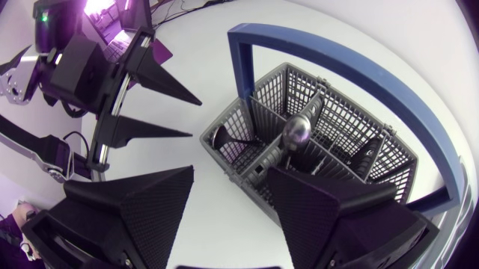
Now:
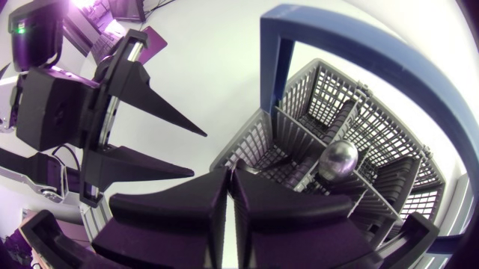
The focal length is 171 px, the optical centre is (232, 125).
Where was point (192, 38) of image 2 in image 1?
[195, 51]
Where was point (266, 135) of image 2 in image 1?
[246, 124]
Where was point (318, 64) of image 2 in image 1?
[286, 67]
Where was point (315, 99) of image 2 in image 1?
[290, 98]
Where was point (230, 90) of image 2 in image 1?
[225, 95]
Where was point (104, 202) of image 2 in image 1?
hidden
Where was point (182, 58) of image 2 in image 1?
[186, 68]
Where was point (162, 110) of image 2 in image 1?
[170, 95]
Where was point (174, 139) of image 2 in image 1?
hidden
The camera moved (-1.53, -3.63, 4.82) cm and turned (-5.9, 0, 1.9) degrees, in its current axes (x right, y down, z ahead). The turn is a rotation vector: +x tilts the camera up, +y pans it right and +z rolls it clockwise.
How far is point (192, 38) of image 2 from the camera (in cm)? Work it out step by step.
Same point in image 1: (195, 51)
Lens distortion: too large to triangulate
Estimated depth ≈ 40.2 cm
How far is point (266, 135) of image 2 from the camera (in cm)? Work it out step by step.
Same point in image 1: (246, 124)
Lens distortion: small
Without the rotation = (246, 124) rotated by (5.9, 0, -1.9) degrees = (246, 106)
Shift in y = 106 − 135 = -29 px
Pixels from centre = 106 − 125 = -19 px
Depth = (focal length × move down − pixels from centre × move ahead) / shift = (171 × (-3.63) − (-19) × 4.82) / (-29) = (-620.73 − (-91.58)) / (-29) = -529.15 / (-29) = 18.2 cm
